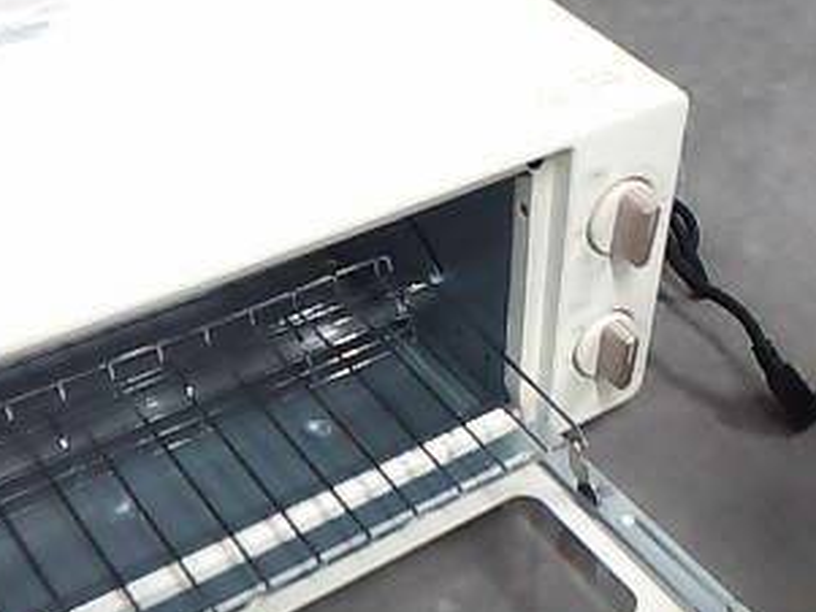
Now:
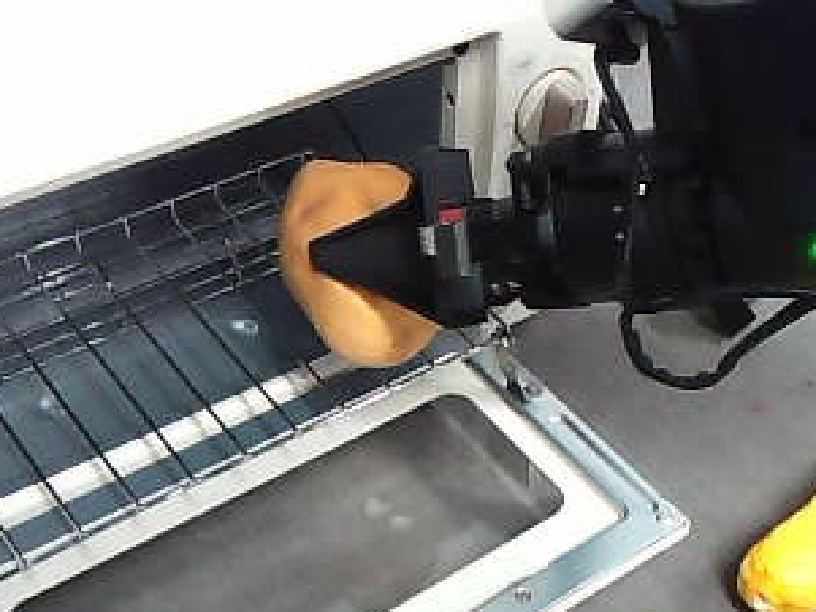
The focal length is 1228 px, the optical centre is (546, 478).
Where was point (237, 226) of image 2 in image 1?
[311, 329]
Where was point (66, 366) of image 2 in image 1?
[145, 471]
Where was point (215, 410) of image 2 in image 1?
[290, 513]
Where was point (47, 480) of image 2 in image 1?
[126, 586]
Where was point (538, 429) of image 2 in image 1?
[609, 530]
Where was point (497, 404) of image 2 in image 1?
[569, 505]
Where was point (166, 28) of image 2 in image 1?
[250, 152]
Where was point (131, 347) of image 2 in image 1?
[208, 451]
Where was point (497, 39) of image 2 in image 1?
[572, 153]
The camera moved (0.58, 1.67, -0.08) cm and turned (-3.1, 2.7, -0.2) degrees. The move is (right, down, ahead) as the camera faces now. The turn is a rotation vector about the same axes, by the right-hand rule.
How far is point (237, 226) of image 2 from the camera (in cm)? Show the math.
In image 1: (311, 329)
Lens distortion: small
Corrected for the turn = (311, 329) rotated by (3.1, -2.7, 0.2) degrees = (249, 258)
Parallax in y = 258 - 226 = 32 px
Pixels from centre = 258 - 478 = -220 px
Depth = (focal length * move down - pixels from centre * move ahead) / parallax = (1228 * 1.67 - (-220) * (-0.08)) / 32 = (2050.76 - 17.6) / 32 = 2033.16 / 32 = 63.5 cm
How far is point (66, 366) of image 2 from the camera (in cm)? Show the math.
In image 1: (145, 471)
Lens distortion: small
Corrected for the turn = (145, 471) rotated by (3.1, -2.7, 0.2) degrees = (79, 402)
Parallax in y = 402 - 366 = 36 px
Pixels from centre = 402 - 478 = -76 px
Depth = (focal length * move down - pixels from centre * move ahead) / parallax = (1228 * 1.67 - (-76) * (-0.08)) / 36 = (2050.76 - 6.08) / 36 = 2044.68 / 36 = 56.8 cm
